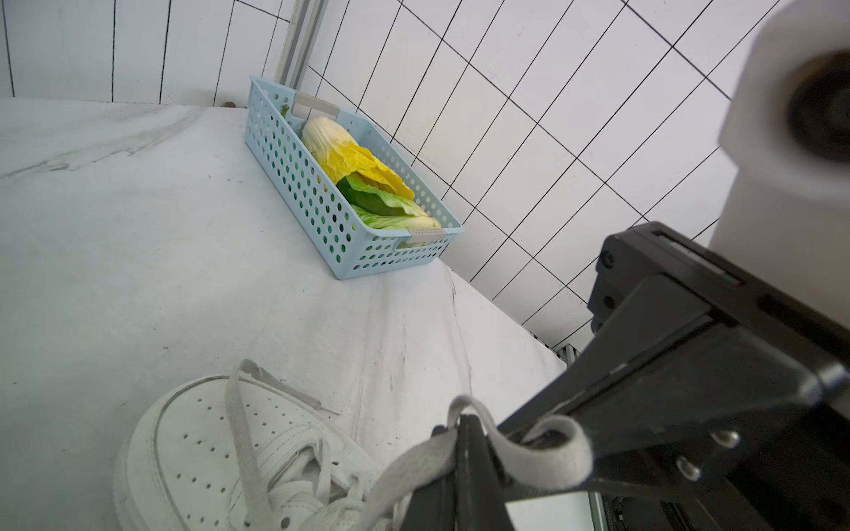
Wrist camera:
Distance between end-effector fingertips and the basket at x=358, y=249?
0.246 m
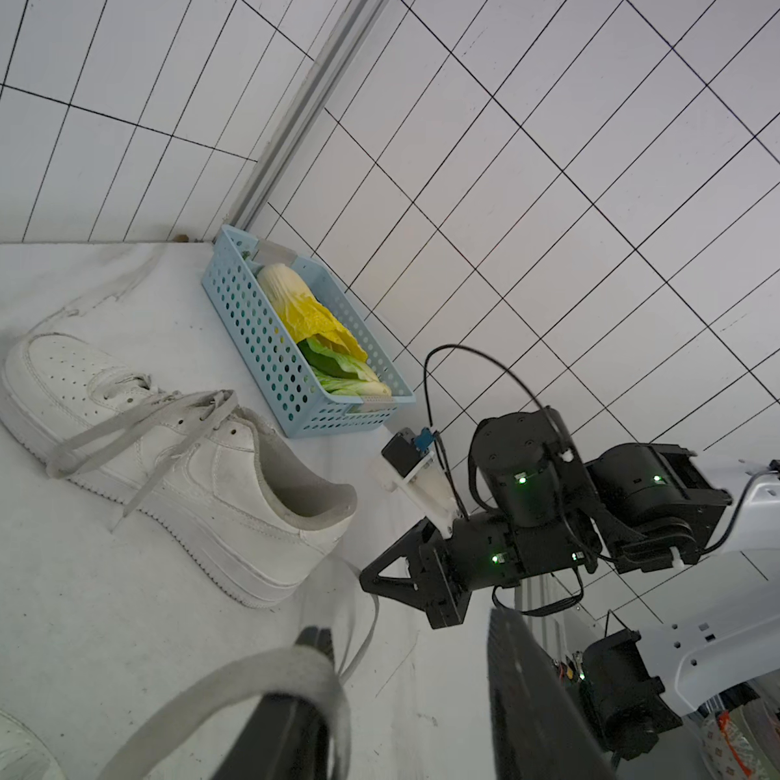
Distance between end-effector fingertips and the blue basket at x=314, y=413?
0.400 m
